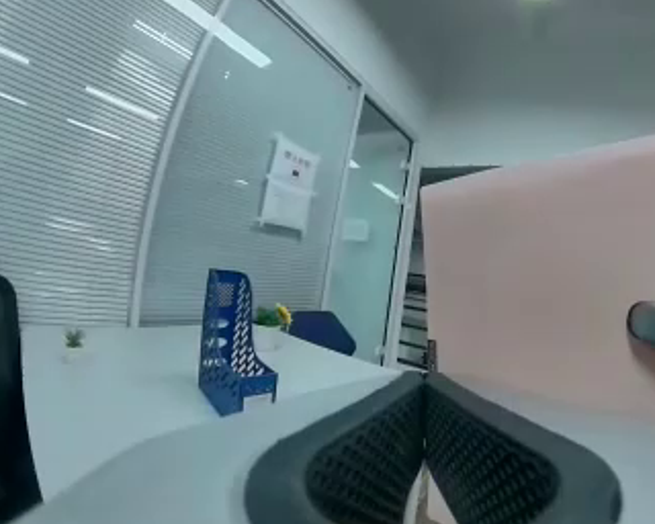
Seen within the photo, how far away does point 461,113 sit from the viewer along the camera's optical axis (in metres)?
2.60

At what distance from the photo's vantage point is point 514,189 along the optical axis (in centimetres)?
20.4

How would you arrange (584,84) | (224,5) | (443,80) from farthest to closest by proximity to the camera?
1. (443,80)
2. (584,84)
3. (224,5)

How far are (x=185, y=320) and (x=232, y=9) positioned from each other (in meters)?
1.45

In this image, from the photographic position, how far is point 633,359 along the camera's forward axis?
135mm

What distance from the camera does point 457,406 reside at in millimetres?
84

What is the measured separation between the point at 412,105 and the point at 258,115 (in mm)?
1681

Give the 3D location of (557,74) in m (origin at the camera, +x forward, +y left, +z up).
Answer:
(1.970, -2.017, 1.727)

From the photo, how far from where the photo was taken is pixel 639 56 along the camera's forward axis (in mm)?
1431

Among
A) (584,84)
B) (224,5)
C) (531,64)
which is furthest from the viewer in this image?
(531,64)

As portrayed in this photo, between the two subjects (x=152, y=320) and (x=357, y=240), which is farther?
(x=357, y=240)

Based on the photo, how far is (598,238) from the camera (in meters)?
0.15

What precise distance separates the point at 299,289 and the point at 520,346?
1717 millimetres

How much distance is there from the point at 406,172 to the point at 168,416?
2655 mm

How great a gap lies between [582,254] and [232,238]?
149.8cm

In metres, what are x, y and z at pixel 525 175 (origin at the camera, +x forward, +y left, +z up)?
(0.197, -0.149, 0.066)

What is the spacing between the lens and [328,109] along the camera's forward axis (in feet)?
6.03

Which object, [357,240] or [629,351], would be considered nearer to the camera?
[629,351]

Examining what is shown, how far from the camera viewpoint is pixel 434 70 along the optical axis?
2778 mm

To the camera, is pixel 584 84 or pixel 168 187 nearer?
pixel 168 187

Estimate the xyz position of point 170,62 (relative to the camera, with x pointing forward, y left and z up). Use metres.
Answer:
(1.140, 0.700, 0.788)

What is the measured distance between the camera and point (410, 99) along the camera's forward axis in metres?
2.50

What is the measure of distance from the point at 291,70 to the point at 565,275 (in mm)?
1816
